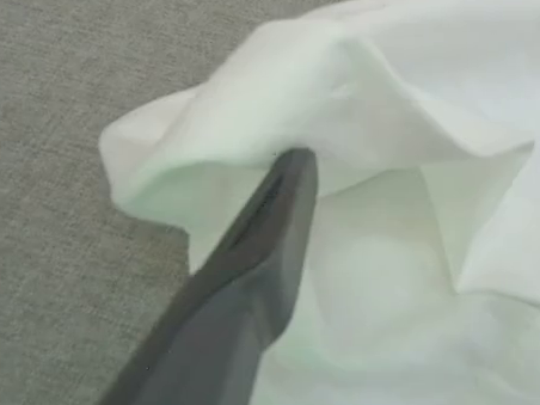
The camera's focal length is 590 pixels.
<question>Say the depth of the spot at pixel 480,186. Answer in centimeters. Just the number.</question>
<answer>12.8</answer>
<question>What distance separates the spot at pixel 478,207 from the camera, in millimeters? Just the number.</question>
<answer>133</answer>
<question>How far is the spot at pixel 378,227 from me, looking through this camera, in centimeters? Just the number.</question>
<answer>14.9</answer>
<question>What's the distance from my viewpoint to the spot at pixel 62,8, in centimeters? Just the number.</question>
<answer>20.9</answer>
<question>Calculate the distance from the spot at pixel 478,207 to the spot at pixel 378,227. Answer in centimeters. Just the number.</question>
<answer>2.7</answer>
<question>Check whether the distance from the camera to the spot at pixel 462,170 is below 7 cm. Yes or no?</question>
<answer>no</answer>
